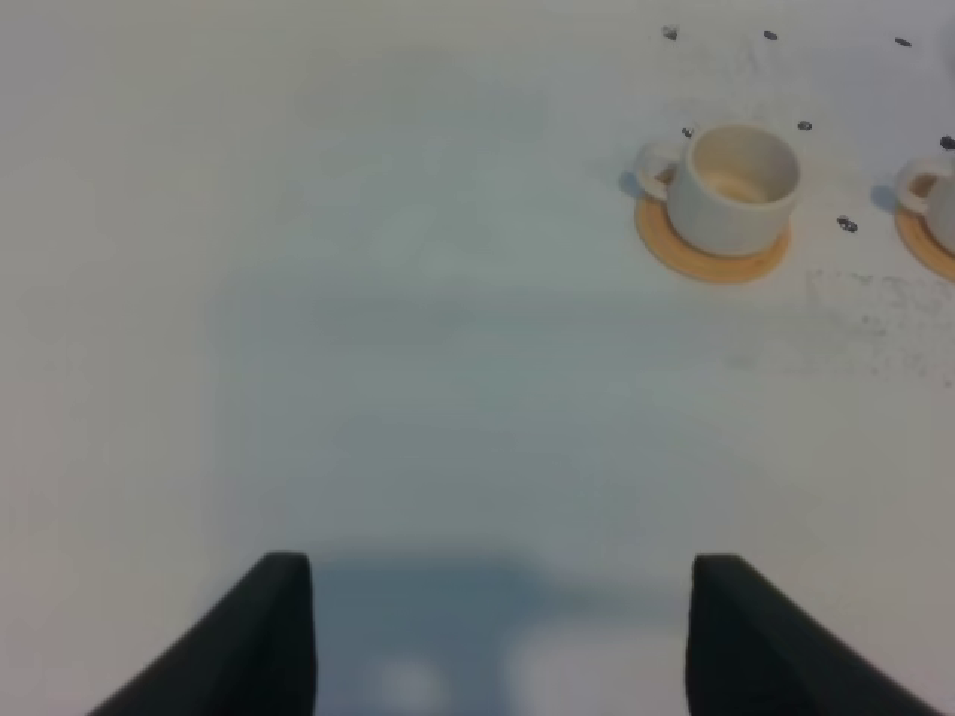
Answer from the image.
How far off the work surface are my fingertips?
Around 197 millimeters.
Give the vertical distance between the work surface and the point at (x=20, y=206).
Around 0 millimeters.
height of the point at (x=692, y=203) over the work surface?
Around 33 millimeters.
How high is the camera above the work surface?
Around 316 millimeters.
